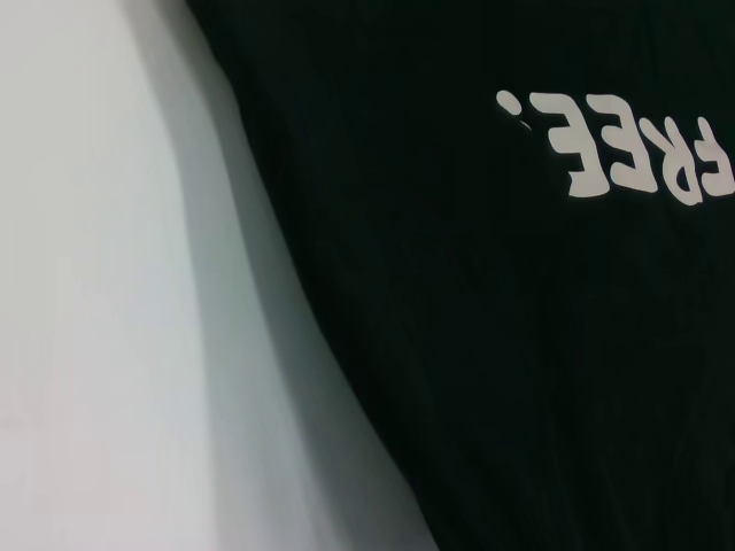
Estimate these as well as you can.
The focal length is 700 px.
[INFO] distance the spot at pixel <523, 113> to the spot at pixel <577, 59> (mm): 66
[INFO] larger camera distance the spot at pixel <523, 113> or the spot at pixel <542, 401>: spot at pixel <523, 113>
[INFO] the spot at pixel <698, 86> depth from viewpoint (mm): 403
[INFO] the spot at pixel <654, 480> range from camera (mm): 264
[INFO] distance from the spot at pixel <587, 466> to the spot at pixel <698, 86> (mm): 261
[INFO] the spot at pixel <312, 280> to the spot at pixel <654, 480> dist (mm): 152
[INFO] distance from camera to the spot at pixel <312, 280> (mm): 217
